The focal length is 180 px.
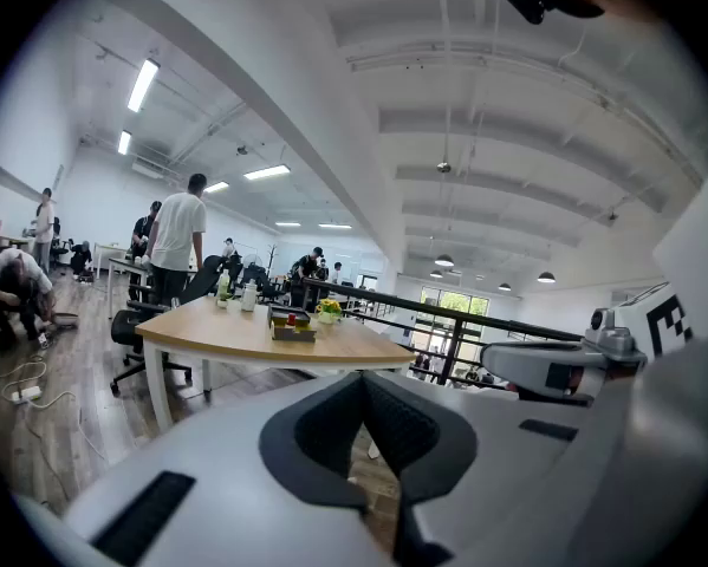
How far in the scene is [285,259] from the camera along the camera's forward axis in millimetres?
6197

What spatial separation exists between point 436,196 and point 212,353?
16.420ft

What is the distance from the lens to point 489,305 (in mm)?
5512

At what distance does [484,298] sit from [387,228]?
4.582 metres

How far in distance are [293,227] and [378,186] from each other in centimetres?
433.3

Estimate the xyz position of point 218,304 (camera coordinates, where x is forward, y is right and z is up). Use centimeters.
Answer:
(89.5, -78.9, -11.7)

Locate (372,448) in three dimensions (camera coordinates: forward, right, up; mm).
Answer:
(869, 111, -1031)

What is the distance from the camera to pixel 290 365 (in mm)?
600

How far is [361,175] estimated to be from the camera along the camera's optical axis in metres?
2.280

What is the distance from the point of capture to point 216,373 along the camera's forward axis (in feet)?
4.289

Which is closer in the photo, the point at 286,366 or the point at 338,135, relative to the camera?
the point at 286,366

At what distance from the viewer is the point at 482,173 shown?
281.9cm

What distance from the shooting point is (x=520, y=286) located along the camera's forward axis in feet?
16.819

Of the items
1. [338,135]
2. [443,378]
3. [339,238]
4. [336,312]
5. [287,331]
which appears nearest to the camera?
[287,331]

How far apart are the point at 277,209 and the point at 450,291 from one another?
22.819 ft

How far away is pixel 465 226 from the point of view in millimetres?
4731

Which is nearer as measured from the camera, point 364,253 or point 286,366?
point 286,366

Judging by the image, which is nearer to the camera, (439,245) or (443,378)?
(443,378)

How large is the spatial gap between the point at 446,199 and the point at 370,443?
502.7 centimetres

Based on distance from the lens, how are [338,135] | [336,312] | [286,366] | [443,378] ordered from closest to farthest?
[286,366]
[336,312]
[443,378]
[338,135]

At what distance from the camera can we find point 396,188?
3.988 metres

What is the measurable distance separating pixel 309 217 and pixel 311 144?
5246 mm

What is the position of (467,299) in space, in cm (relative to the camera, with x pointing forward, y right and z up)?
(570.0, 404.7, -56.1)
